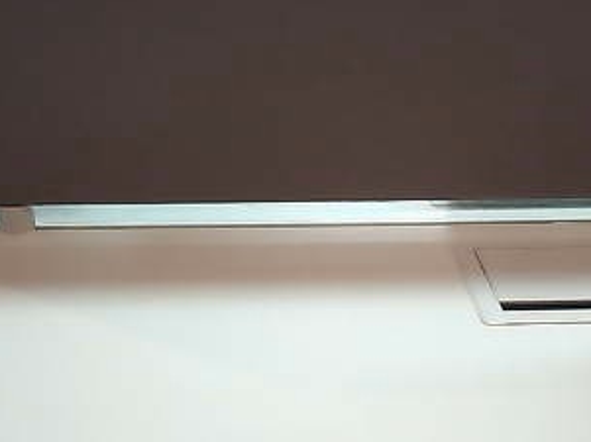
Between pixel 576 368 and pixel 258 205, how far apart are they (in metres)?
0.27

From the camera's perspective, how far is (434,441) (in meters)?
0.40

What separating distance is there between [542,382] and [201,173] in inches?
10.98

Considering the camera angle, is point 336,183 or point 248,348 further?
point 336,183

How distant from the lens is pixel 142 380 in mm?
452

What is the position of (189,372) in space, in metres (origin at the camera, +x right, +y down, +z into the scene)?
(-0.055, 0.078, 0.460)

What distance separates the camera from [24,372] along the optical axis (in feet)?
1.52

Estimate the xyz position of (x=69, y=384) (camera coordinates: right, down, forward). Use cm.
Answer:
(-11.4, 8.3, 45.2)

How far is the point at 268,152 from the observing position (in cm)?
60.5

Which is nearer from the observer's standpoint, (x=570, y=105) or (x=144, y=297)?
(x=144, y=297)

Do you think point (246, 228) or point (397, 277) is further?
point (246, 228)

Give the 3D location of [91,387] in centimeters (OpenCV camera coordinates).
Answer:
(-10.2, 8.4, 44.7)

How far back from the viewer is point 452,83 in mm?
583

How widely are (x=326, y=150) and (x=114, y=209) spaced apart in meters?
0.16

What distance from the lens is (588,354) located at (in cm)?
46.6

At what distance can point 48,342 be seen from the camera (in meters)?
0.49

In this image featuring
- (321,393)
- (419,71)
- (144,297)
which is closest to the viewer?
(321,393)

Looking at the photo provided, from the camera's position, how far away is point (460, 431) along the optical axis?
15.92 inches

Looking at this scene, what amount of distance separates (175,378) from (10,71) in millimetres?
247

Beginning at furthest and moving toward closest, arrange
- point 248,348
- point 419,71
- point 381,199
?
point 381,199, point 419,71, point 248,348

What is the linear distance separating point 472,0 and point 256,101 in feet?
0.49

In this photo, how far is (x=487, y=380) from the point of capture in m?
0.45

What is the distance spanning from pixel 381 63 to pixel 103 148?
192 millimetres
